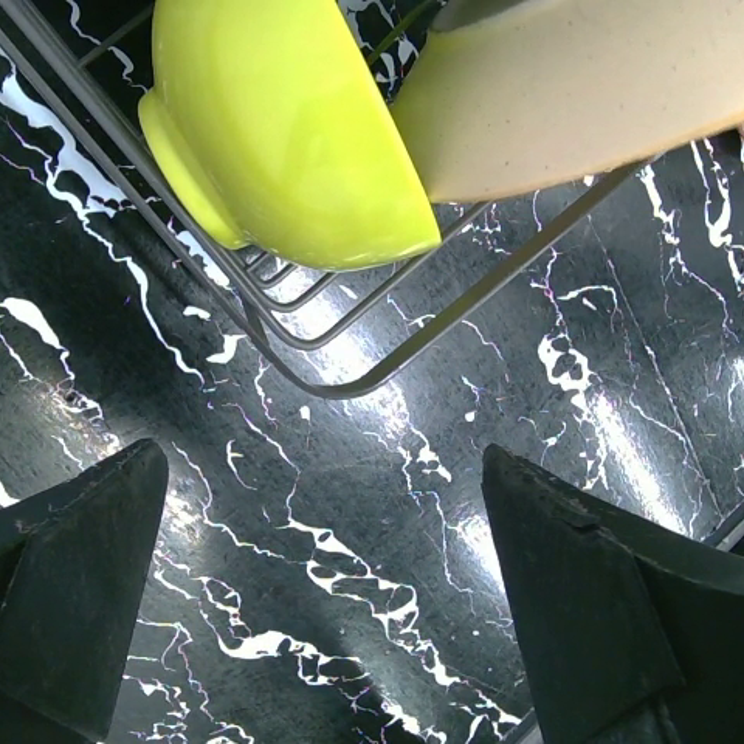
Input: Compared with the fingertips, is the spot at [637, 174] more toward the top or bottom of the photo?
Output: Top.
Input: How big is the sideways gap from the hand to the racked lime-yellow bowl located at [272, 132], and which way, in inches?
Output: 0.5in left.
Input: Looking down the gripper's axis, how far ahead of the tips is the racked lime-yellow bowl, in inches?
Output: 2.1in.
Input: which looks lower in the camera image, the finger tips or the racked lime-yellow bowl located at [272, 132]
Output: The finger tips.
